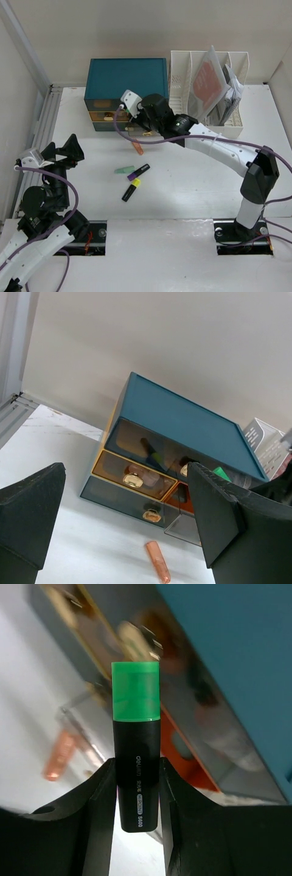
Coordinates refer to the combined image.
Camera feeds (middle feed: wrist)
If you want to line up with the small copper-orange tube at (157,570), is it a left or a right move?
right

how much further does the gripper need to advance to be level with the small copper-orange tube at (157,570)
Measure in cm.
1.5

